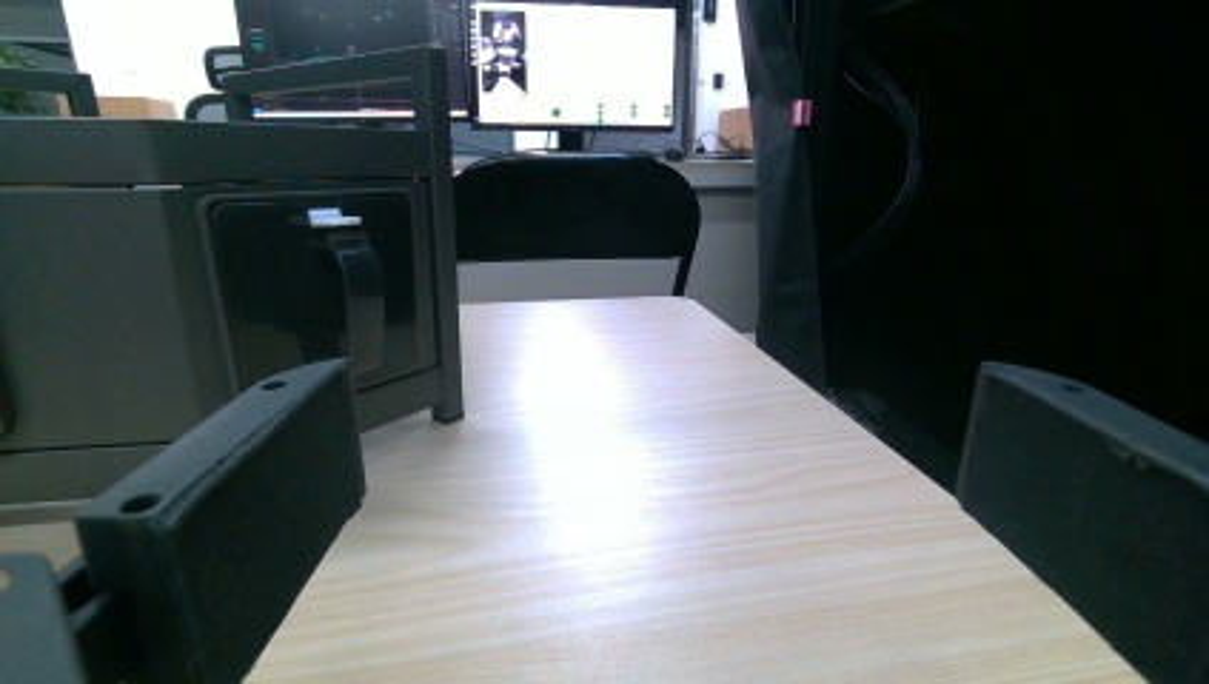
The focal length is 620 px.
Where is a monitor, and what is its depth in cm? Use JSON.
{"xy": [571, 61], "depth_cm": 182.1}
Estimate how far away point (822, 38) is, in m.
1.286
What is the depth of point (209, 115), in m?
2.307
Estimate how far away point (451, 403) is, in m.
0.367
